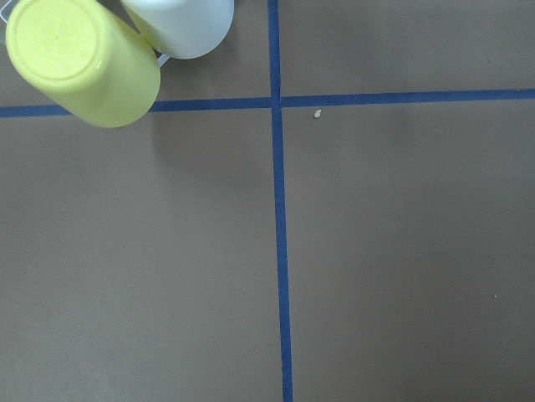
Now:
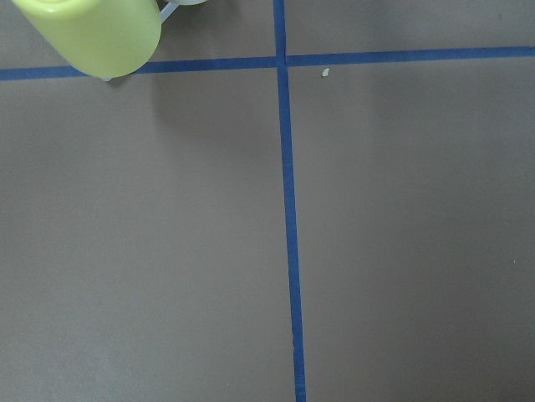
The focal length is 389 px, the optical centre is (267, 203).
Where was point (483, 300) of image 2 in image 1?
[465, 331]
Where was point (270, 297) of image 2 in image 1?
[261, 325]
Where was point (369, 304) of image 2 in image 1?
[356, 333]
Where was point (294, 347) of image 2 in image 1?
[283, 373]
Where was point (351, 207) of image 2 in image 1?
[340, 241]
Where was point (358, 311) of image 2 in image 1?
[345, 340]
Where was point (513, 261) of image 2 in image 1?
[495, 295]
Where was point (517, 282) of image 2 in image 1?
[498, 315]
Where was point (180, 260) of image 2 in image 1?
[176, 288]
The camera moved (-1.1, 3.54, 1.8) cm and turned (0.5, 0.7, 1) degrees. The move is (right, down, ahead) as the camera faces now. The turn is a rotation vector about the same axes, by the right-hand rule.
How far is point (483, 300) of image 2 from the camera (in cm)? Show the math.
In image 1: (465, 331)
Lens distortion: small
Without the rotation = (465, 331) rotated by (-0.5, -0.7, -1) degrees = (462, 331)
Shift in y = 331 - 300 = 31 px
Pixels from centre = 331 - 203 = 128 px
Depth = (focal length * move down - pixels from centre * move ahead) / shift = (389 * 3.54 - 128 * 1.8) / 31 = (1377.06 - 230.4) / 31 = 1146.66 / 31 = 37.0 cm
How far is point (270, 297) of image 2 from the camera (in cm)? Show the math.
In image 1: (261, 325)
Lens distortion: small
Without the rotation = (261, 325) rotated by (-0.5, -0.7, -1) degrees = (258, 329)
Shift in y = 329 - 297 = 32 px
Pixels from centre = 329 - 203 = 126 px
Depth = (focal length * move down - pixels from centre * move ahead) / shift = (389 * 3.54 - 126 * 1.8) / 32 = (1377.06 - 226.8) / 32 = 1150.26 / 32 = 35.9 cm
